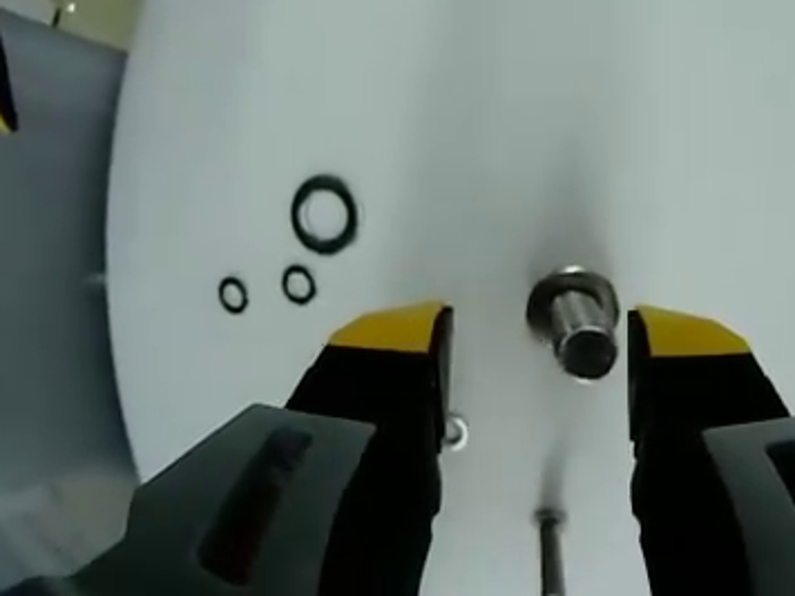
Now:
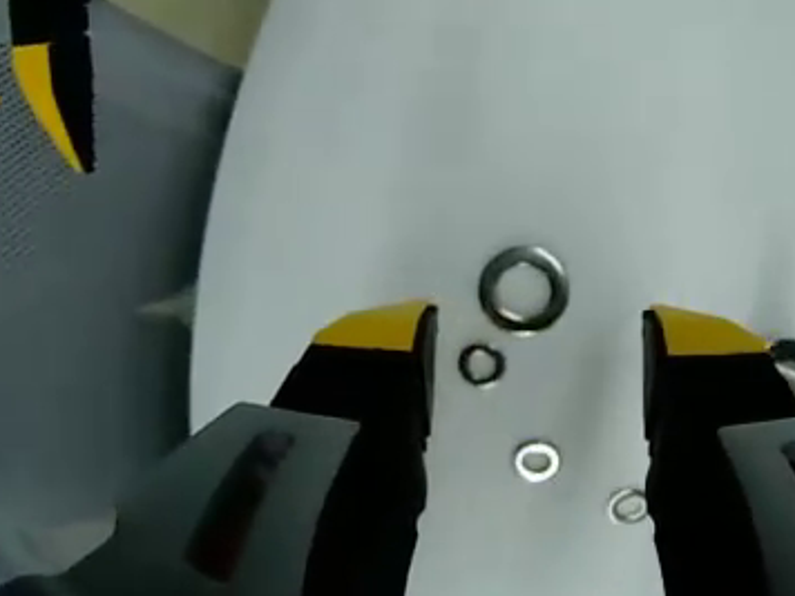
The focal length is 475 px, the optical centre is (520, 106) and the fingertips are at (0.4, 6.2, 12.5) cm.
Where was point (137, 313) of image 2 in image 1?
[83, 284]
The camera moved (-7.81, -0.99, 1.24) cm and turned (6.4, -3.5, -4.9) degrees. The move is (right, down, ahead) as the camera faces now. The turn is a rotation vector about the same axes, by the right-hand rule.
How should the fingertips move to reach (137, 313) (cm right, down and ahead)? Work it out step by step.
Match in image 1: (83, 284)
Lens distortion: too large to triangulate
Depth ≈ 16.6 cm
Right of the camera ≈ -19.7 cm
Down from the camera ≈ 10.7 cm
Offset = (right, down, depth) − fingertips = (-19.7, 10.7, 16.6) − (0.4, 6.2, 12.5) = (-20.1, 4.5, 4.1) cm
If I closed now, would that point be between the fingertips? no
